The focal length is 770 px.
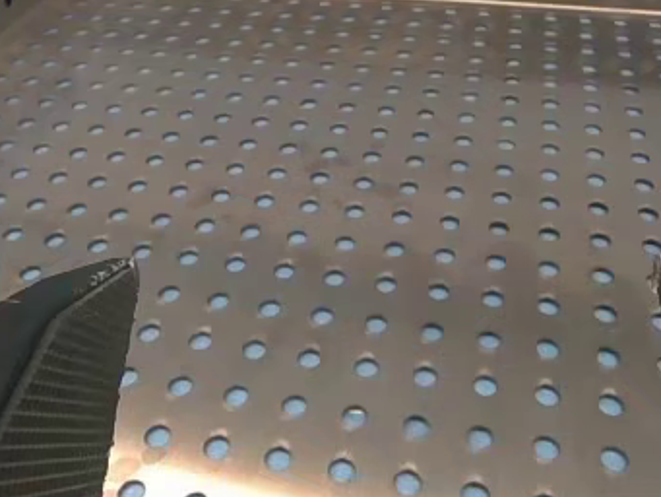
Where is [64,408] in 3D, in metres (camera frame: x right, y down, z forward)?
(-0.026, 0.015, 0.074)

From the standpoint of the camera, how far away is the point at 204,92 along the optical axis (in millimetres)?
335

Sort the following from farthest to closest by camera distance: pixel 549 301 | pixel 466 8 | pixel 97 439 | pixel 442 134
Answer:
pixel 466 8 > pixel 442 134 > pixel 549 301 > pixel 97 439

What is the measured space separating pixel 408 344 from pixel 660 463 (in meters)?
0.071

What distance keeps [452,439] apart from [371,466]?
0.89 inches

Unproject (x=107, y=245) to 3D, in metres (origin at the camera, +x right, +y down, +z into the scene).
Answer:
(-0.077, -0.001, 0.265)

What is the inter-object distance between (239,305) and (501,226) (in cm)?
9.4

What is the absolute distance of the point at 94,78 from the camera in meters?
0.346

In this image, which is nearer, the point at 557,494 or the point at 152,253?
the point at 557,494

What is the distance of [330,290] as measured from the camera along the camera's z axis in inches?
9.56

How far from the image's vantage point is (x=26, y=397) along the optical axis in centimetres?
6.6

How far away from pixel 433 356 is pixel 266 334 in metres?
0.049

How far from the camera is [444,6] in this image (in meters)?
0.388

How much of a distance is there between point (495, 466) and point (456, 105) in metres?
0.168

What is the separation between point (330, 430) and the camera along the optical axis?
0.206 m

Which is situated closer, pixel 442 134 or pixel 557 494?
pixel 557 494

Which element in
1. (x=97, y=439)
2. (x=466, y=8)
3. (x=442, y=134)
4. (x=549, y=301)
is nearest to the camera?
(x=97, y=439)

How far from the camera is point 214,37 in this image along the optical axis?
1.220 feet

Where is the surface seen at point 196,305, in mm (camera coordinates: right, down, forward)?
(-42, 18, 239)

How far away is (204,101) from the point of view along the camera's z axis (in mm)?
327

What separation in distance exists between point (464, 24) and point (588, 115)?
0.093m

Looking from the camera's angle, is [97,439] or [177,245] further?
[177,245]

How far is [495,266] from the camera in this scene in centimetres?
25.1
